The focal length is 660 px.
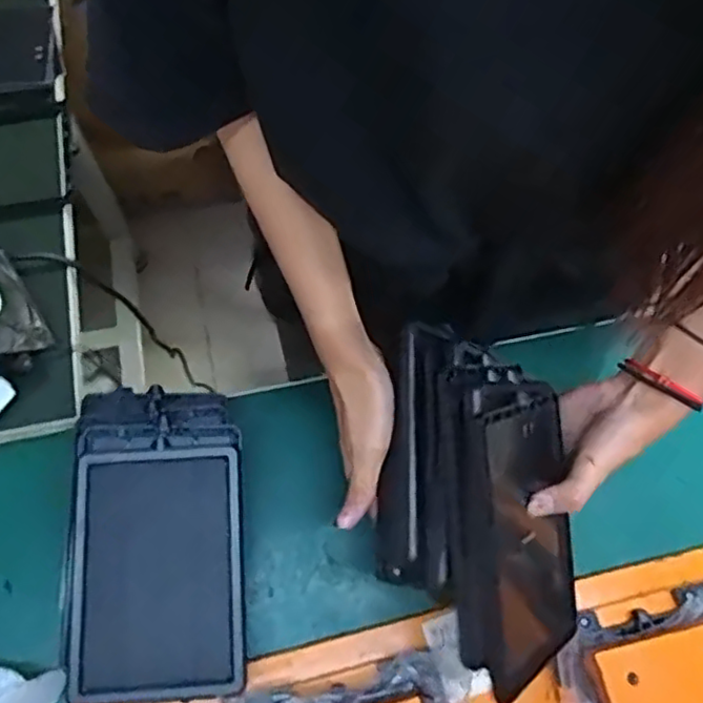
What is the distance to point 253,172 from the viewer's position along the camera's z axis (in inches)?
15.92

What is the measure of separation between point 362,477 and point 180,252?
108.6 cm

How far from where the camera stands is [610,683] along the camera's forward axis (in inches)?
19.15

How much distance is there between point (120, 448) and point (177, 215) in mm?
1028

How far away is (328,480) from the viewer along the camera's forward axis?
577 mm

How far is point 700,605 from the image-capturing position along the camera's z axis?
521 mm

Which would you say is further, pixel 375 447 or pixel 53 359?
pixel 53 359

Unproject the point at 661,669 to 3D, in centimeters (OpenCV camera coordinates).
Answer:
(20.6, 21.1, 48.8)

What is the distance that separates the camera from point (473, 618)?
41.4 cm

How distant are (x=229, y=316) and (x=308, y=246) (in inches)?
40.93

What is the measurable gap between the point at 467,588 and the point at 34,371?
1.275 feet

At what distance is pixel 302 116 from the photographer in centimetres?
29.0

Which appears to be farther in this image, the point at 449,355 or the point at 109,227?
the point at 109,227

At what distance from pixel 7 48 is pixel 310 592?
1.982 ft

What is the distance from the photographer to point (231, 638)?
1.554 ft

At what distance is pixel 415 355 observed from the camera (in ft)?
1.511

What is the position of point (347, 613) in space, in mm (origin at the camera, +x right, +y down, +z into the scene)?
(-5, 198, 534)

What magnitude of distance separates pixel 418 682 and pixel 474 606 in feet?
0.361

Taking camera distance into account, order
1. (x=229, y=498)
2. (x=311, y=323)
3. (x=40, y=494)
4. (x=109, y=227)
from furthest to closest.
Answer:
(x=109, y=227) → (x=40, y=494) → (x=229, y=498) → (x=311, y=323)

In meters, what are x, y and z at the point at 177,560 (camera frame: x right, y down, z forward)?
(-0.126, 0.148, 0.484)

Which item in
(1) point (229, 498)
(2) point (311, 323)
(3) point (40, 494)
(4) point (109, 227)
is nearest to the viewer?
(2) point (311, 323)

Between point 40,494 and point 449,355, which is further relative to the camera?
point 40,494

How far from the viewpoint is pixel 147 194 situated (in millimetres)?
1309
